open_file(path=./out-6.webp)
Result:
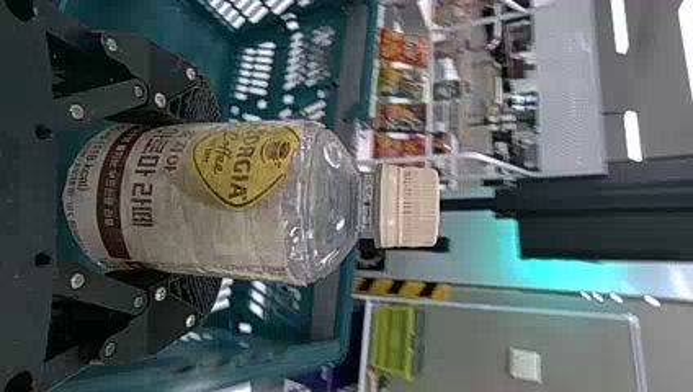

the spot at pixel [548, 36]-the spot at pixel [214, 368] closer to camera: spot at pixel [214, 368]
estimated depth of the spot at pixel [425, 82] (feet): 5.0
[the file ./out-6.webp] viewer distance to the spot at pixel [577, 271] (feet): 5.7
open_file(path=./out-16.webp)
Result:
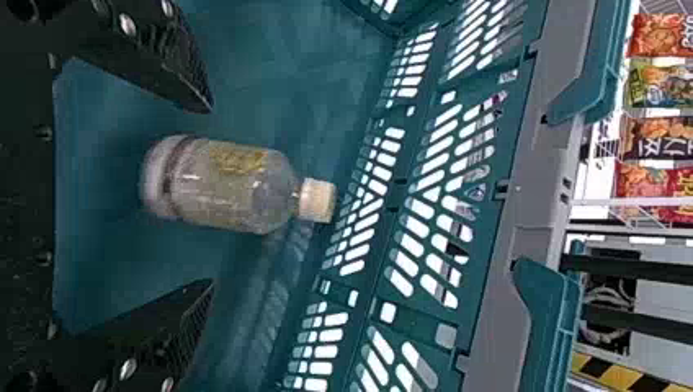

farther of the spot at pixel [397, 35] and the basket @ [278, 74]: spot at pixel [397, 35]
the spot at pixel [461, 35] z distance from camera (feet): 1.0
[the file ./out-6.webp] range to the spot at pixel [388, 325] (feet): 5.7
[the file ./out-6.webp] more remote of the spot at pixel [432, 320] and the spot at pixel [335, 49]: spot at pixel [432, 320]
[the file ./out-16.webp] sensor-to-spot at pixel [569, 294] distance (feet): 0.5
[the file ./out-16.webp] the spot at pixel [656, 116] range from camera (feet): 3.3
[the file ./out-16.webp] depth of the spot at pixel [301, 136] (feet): 1.2
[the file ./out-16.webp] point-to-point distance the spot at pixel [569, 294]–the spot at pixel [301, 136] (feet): 0.9
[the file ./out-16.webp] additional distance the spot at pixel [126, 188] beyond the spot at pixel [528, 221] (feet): 0.3
